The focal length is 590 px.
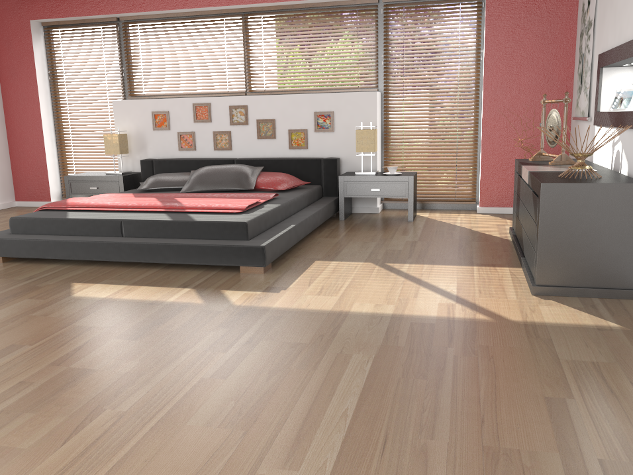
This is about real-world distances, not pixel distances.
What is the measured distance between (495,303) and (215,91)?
4.39 metres

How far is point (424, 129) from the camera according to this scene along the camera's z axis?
19.7 ft

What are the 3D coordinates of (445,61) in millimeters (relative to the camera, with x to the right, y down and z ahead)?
(1267, -1725, 5772)

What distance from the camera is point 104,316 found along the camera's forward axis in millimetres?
3004

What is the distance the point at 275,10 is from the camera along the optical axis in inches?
240

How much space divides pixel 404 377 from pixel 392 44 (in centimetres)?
447

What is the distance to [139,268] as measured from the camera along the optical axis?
3.96 m

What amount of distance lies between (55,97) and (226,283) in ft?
15.1

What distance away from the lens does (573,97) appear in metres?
5.35

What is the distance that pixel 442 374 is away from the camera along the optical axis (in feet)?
7.32

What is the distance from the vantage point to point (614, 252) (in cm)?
304

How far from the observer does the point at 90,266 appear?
405 centimetres

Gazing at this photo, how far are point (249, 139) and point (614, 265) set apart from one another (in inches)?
157

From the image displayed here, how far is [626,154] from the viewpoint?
3.56m

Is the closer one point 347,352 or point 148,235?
point 347,352

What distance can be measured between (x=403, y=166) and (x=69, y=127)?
3.95 meters

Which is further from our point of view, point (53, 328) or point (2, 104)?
point (2, 104)

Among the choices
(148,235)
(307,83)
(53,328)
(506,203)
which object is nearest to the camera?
(53,328)

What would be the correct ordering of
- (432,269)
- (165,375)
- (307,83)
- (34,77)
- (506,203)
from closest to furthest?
(165,375), (432,269), (506,203), (307,83), (34,77)

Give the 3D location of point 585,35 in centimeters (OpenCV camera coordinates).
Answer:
(220, -165, 479)

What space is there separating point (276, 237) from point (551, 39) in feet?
10.9

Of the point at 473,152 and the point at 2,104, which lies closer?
the point at 473,152

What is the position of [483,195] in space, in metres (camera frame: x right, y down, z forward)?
(1.64, -0.41, 5.77)
